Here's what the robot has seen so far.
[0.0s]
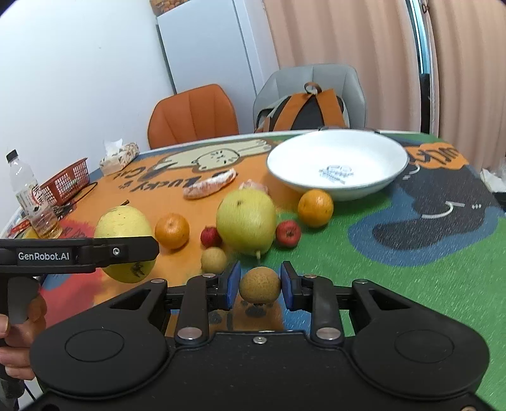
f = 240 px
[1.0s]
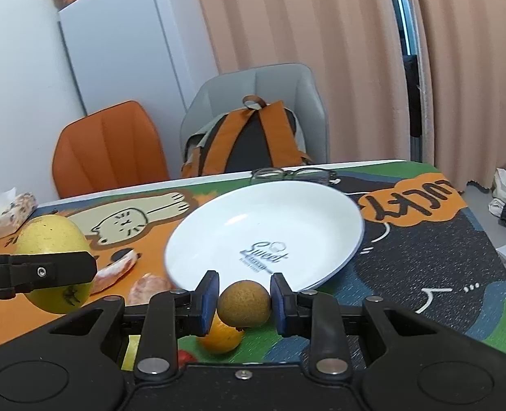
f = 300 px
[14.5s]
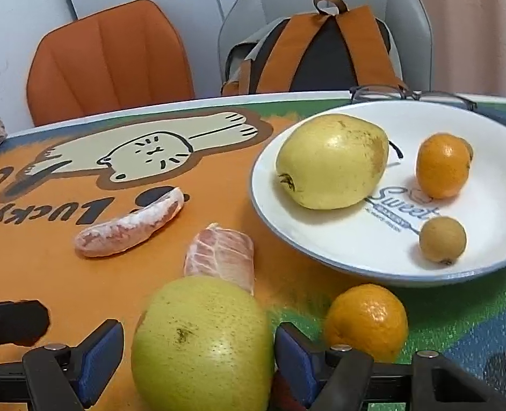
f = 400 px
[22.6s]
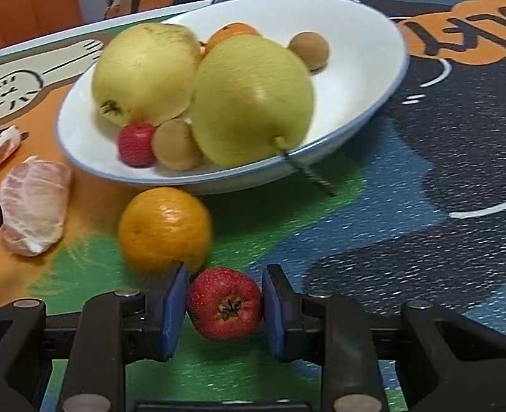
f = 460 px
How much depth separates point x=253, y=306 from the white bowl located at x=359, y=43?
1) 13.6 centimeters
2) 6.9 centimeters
1
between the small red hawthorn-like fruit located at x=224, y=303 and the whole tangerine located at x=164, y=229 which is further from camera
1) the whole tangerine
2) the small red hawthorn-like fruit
1
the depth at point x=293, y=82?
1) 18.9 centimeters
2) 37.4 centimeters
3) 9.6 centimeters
1
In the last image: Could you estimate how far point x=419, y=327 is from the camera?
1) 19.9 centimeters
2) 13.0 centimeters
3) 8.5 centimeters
3
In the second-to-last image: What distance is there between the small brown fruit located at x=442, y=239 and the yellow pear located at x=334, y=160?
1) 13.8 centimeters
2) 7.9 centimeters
2
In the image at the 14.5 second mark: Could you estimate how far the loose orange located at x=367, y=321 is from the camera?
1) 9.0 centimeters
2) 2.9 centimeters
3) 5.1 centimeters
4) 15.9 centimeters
4
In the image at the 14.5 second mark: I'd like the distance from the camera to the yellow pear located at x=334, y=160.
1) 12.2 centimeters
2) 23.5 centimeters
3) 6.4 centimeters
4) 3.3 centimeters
2
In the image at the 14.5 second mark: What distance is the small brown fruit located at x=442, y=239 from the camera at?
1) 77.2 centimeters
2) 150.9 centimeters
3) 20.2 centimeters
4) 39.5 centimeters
3
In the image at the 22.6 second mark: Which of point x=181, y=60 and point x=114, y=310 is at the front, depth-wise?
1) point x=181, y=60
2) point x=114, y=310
2
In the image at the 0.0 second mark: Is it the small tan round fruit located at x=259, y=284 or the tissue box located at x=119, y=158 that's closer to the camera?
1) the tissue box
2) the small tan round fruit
2
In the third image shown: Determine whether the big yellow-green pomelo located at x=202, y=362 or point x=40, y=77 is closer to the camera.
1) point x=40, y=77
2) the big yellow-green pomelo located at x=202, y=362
2
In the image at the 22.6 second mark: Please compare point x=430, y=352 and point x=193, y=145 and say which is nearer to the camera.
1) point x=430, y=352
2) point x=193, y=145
1
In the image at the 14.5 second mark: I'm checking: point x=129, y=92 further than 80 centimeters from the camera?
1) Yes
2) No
1
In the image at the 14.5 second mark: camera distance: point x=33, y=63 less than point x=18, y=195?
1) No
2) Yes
1
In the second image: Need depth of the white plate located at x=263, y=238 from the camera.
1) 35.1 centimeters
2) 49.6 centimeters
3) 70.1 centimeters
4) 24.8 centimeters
1
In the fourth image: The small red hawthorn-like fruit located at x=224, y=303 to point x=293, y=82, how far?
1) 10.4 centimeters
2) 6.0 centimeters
1
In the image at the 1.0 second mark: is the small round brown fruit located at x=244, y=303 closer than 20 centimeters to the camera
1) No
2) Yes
2
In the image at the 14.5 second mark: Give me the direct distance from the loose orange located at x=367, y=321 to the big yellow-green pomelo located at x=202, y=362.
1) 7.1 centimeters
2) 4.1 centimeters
1
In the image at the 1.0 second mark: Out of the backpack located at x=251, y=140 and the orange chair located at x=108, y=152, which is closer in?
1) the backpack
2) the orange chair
1
